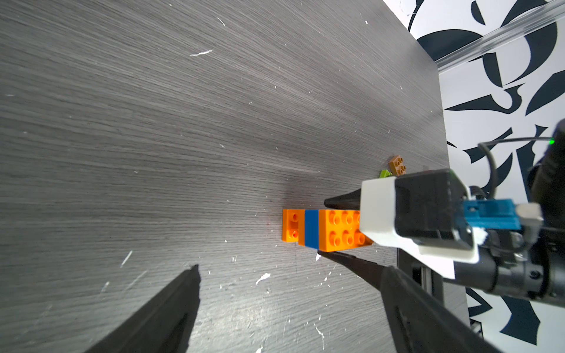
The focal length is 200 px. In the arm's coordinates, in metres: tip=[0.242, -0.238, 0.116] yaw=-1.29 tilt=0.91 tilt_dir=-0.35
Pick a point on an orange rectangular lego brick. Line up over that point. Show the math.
Orange rectangular lego brick: pixel (293, 216)
Going straight down, the gripper lands at: (216, 254)
Gap right in the picture ≈ 0.073 m
Gap up in the picture ≈ 0.031 m
Picture right, in the arm's axes = (cos(yaw), sin(yaw)) = (cos(-1.29), sin(-1.29)) = (0.277, -0.961)
Picture up, in the arm's axes = (-sin(yaw), cos(yaw)) = (0.961, 0.277)
Move = gap right * picture right + gap up * picture up = 0.073 * (0.277, -0.961) + 0.031 * (0.961, 0.277) = (0.050, -0.062) m
New position = tip + move = (0.242, -0.238) + (0.050, -0.062) = (0.292, -0.300) m
Length of the move = sqrt(0.050^2 + (-0.062)^2) = 0.080 m
Already lined up (within 0.02 m)? 0.080 >= 0.02, so no
